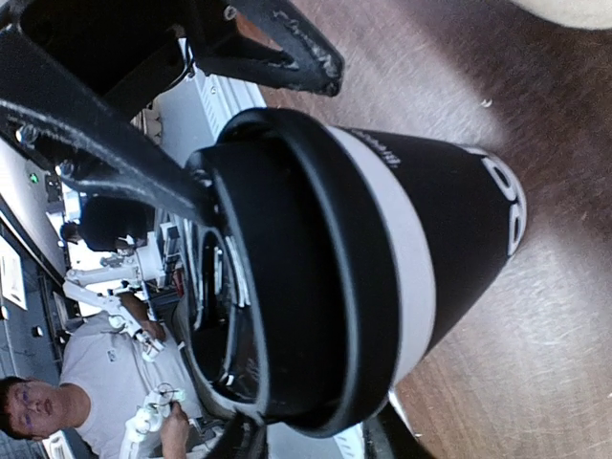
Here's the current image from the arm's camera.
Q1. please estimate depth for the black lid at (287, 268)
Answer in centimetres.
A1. Along the camera's viewing axis, the black lid at (287, 268) is 5.6 cm out.

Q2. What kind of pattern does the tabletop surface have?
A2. Brown wood grain

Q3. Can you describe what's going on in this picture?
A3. A black cup with a lid and a pale band is seen up close, next to a black gripper over a brown wooden surface. The view is turned sideways, and in the background a person in a light T-shirt sits near white robotic arms in what looks like a workspace. Another person with dark hair and dark clothing is visible farther back.

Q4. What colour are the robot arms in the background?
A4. White

